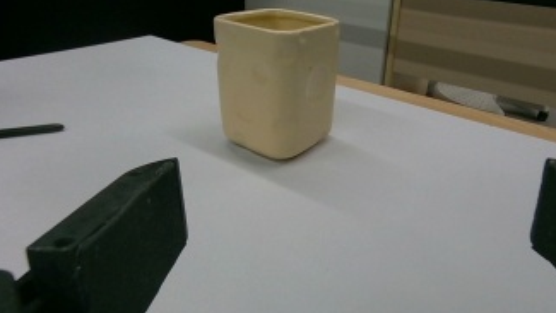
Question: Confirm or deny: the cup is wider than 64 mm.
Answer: Yes.

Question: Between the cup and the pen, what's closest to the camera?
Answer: cup

